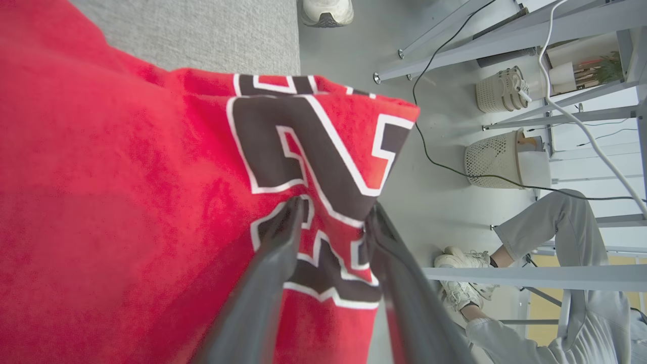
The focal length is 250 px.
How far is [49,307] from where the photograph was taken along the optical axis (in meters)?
0.08

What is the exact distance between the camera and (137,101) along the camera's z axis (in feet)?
0.32

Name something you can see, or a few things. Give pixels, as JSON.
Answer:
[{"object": "garment", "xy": [126, 176]}]
